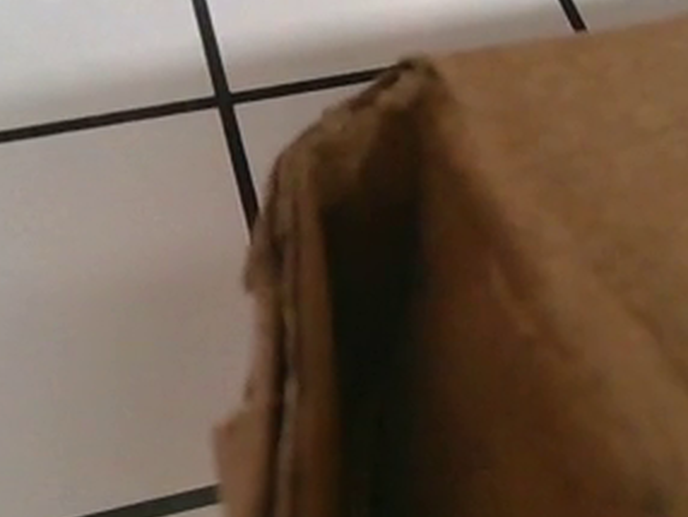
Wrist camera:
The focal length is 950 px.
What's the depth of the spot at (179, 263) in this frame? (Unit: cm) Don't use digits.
twenty-two centimetres
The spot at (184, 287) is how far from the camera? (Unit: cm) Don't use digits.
twenty-two centimetres
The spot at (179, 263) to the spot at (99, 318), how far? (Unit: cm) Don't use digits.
two centimetres
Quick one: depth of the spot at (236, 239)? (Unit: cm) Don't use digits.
twenty-two centimetres
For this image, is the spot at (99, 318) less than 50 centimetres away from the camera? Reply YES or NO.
YES
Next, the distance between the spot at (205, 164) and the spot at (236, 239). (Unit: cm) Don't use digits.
two centimetres
